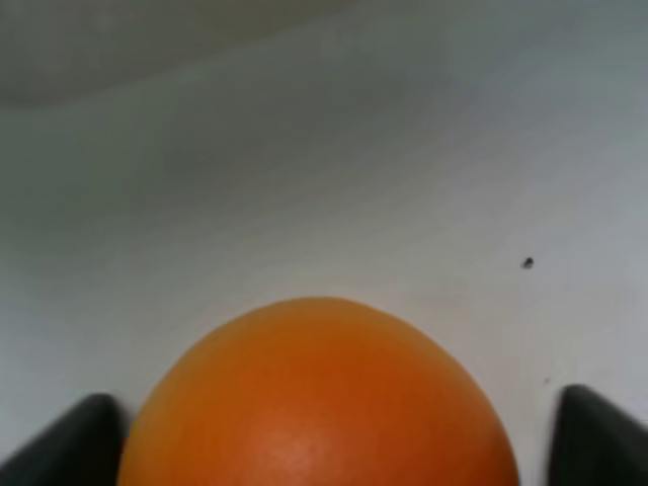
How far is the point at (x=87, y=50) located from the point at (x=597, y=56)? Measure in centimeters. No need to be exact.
The point at (x=597, y=56) lies at a distance from the point at (x=87, y=50) of about 10 centimeters.
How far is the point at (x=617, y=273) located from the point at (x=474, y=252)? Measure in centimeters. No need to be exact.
The point at (x=474, y=252) lies at a distance from the point at (x=617, y=273) of about 3 centimeters.
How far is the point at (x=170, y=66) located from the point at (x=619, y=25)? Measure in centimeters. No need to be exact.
The point at (x=619, y=25) lies at a distance from the point at (x=170, y=66) of about 9 centimeters.
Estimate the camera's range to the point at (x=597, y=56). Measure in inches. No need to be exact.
The camera is separated from the point at (x=597, y=56) by 5 inches.
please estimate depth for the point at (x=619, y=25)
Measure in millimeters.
The point at (x=619, y=25) is at a depth of 124 millimeters.
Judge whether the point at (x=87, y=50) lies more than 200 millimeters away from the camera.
no
